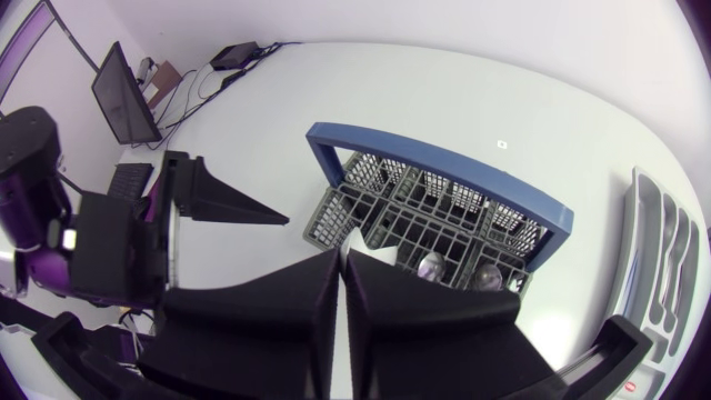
Prompt: How much more remote from the camera is the blue handle located at (437,156) than pixel (526,210) in cm? A rough figure will do.
Response: 3 cm

Prompt: Report the depth value at pixel (470,227).
A. 10 cm B. 21 cm C. 5 cm
Response: B

Prompt: Check whether the distance from the camera to pixel (422,248) exceeds 40 cm.
A. No B. Yes
Response: A

Prompt: depth from camera for pixel (253,40)
A. 42 cm B. 89 cm
Response: B

Prompt: At what distance from the camera does pixel (233,112) appear?
A. 109 cm B. 179 cm C. 294 cm D. 67 cm
Response: D

